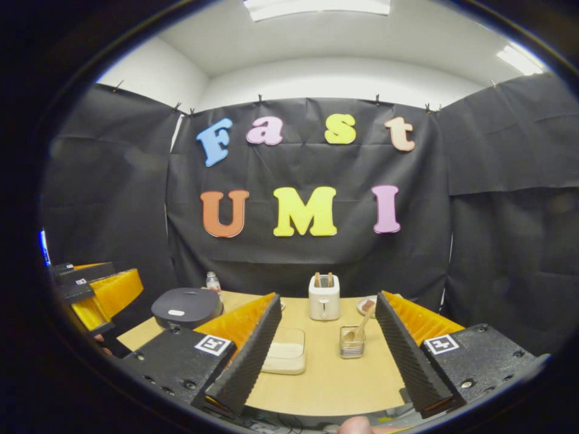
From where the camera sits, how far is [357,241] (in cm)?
104.9

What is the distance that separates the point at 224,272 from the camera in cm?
111.8

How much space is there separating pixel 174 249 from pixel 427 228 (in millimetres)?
1583

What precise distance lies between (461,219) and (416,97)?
1.285 m

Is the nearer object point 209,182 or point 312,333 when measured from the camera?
point 312,333

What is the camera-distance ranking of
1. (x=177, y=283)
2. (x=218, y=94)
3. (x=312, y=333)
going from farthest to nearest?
(x=218, y=94)
(x=177, y=283)
(x=312, y=333)

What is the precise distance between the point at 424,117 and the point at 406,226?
1030mm

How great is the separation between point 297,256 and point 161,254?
2.890 feet

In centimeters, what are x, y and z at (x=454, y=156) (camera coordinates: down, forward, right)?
(-48.6, 89.3, 107.5)

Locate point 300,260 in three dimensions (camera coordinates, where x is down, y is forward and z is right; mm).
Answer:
(282, 1084, 59)

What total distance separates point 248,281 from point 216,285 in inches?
12.00

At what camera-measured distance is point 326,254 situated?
1.070m

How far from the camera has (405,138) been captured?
108.4 centimetres

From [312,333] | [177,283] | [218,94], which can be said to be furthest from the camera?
[218,94]

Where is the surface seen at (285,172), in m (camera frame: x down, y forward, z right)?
(-0.307, 1.154, -0.030)

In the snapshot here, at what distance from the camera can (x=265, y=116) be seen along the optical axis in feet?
3.879

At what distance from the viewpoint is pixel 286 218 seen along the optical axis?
3.701ft

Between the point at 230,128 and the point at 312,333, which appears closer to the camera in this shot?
the point at 312,333

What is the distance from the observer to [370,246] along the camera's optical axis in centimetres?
103.3

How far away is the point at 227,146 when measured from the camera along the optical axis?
3.773 ft

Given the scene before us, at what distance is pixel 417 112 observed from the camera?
1.083m

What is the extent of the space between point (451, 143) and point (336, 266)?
1255 mm

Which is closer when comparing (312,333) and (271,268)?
(312,333)
